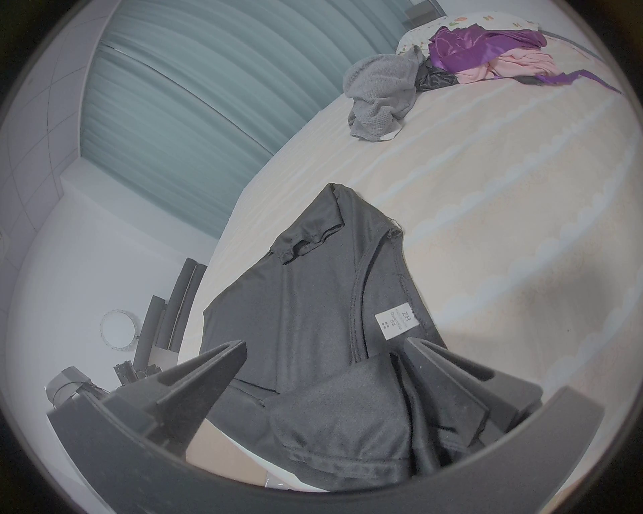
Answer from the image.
Q: How far does the spot at pixel 200,118 lie from the point of view of this shot, in inches? A rough figure will do. Reply in plain English.
A: Roughly 41 inches from the viewpoint.
Q: Depth reading at the spot at pixel 344,171, in inches? A rough figure will do. Reply in plain English.
A: Its depth is about 12 inches.
Q: Between the spot at pixel 349,317 and the spot at pixel 241,212, which is nearer the lens? Reply in plain English.
A: The spot at pixel 349,317 is closer.
Q: What's the 3D distance the spot at pixel 344,171 to the spot at pixel 307,171, in inches? A rough figure will do. Reply in plain English.
A: Close to 7 inches.
Q: How far is the spot at pixel 241,212 from the spot at pixel 183,223, in inches? A rough figure will do. Reply in plain English.
A: Around 79 inches, point to point.
Q: For my depth test, please say which of the spot at pixel 307,171 and the spot at pixel 183,223 is the farther object. Reply in plain English.
A: The more distant is the spot at pixel 183,223.
Q: Let me check the distance from the spot at pixel 200,118 to the spot at pixel 349,317. I need it in inches. A rough figure will do. Reply in plain English.
A: I get 74 inches.
